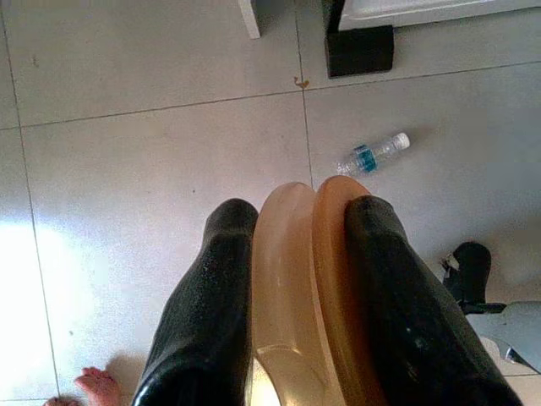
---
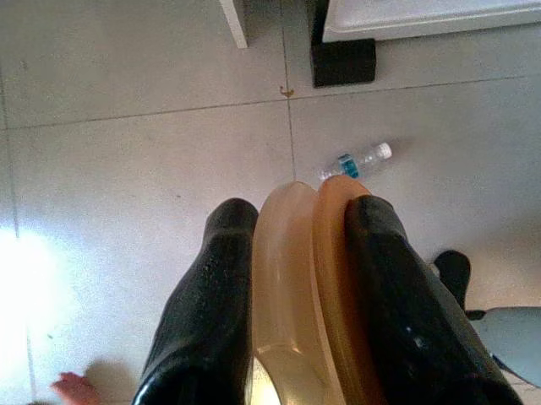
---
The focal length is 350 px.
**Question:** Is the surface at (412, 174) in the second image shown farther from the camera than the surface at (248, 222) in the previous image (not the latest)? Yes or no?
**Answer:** yes

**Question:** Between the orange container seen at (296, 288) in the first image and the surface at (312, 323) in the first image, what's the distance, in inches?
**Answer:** 0.3

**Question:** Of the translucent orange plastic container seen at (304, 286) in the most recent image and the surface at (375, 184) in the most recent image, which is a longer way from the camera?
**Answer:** surface at (375, 184) in the most recent image

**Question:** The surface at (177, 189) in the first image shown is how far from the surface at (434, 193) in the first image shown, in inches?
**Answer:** 19.0

